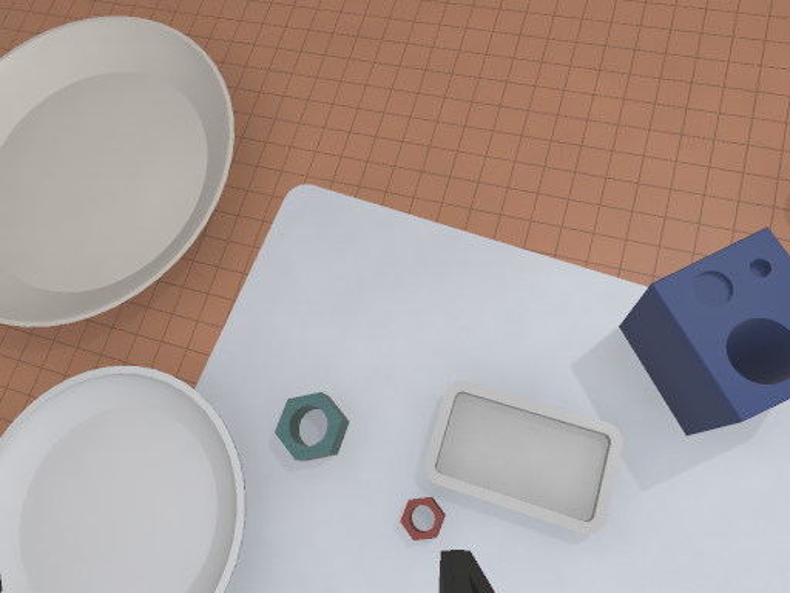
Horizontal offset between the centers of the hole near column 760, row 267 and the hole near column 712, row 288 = 0.8 in
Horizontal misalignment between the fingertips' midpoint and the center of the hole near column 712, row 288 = 7.0 in
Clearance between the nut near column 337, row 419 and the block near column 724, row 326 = 6.0 in
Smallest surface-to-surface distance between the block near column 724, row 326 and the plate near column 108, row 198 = 9.2 in
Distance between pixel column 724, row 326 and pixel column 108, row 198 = 14.1 in
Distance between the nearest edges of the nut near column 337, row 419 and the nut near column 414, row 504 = 1.8 in
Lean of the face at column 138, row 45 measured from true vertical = 50°
